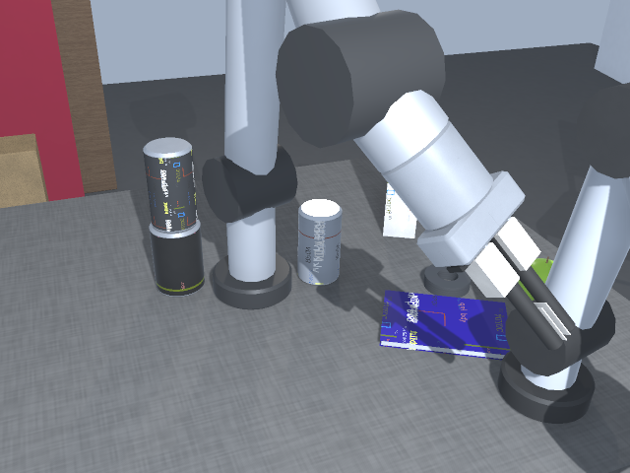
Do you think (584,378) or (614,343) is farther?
(614,343)

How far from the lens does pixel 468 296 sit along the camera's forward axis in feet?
3.267

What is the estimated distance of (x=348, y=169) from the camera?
1.393 m

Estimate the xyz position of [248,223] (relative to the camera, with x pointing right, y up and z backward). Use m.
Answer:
(-0.093, 0.019, -0.905)

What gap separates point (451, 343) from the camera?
88.0cm

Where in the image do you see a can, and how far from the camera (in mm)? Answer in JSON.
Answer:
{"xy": [177, 261], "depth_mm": 940}

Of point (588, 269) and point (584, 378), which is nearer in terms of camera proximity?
point (588, 269)

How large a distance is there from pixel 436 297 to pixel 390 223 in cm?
20.4

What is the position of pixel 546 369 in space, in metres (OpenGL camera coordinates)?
(0.264, -0.151, -0.737)

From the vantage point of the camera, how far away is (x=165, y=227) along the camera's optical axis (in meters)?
0.914

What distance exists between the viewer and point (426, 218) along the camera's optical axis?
0.526 meters

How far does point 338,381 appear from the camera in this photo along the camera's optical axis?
0.825 m

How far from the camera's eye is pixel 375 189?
1.312m

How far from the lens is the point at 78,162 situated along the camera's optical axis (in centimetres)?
310.5

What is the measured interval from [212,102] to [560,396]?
13.605 feet

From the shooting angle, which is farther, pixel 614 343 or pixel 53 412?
pixel 614 343

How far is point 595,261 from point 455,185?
0.825 ft

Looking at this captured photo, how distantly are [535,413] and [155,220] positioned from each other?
0.562 m
